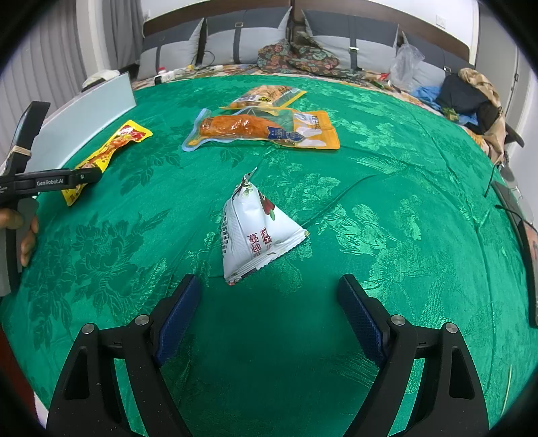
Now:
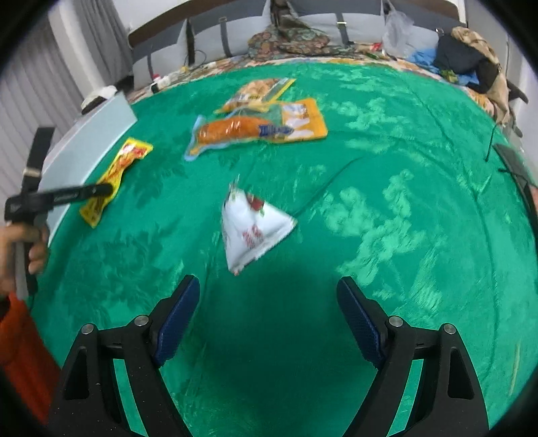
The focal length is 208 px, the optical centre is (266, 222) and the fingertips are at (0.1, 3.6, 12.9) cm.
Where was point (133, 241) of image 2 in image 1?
[109, 229]
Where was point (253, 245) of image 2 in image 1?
[258, 252]
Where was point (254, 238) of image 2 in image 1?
[262, 245]
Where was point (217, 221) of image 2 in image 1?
[213, 221]
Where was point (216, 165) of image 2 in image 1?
[217, 160]
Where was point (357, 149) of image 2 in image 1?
[369, 167]
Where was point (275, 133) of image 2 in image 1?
[285, 139]
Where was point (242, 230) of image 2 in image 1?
[249, 233]
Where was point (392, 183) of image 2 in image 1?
[402, 206]
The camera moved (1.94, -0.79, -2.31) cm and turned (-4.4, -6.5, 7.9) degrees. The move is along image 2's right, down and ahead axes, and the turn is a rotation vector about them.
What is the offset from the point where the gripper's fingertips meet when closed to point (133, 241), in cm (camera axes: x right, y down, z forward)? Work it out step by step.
Match in image 1: (109, 229)
Lens distortion: too large to triangulate
Depth by eye ≈ 18.7 cm
Right of the camera ≈ -14.0 cm
Down from the camera ≈ 2.1 cm
From the fingertips = (right, down, depth) - fingertips = (-14.0, 2.1, 18.7) - (0.1, 3.6, 12.9) = (-14.1, -1.5, 5.8) cm
If I closed now, would that point be between the fingertips? no
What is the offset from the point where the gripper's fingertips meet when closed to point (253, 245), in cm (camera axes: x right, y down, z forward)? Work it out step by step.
Match in image 1: (258, 252)
Lens distortion: small
With the camera's turn undone = (258, 252) rotated by (4.4, 6.5, -7.9) degrees = (285, 235)
Parallax in x = 285 - 253 = 32 px
Pixels from centre = 285 - 266 = 19 px
Depth = (focal length · move right - pixels from centre · move ahead) / parallax = (208 · 1.94 - 19 · (-2.31)) / 32 = (403.52 - (-43.89)) / 32 = 447.41 / 32 = 14.0 cm
Right of the camera = (x - centre x) · depth / focal length = (253 - 266) · 14.0 / 208 = -0.9 cm
Down from the camera = (y - centre y) · depth / focal length = (245 - 222) · 14.0 / 208 = 1.5 cm
From the fingertips = (right, down, depth) - fingertips = (-0.9, 1.5, 14.0) - (0.1, 3.6, 12.9) = (-1.0, -2.1, 1.1) cm
If I closed now, would that point be between the fingertips? no
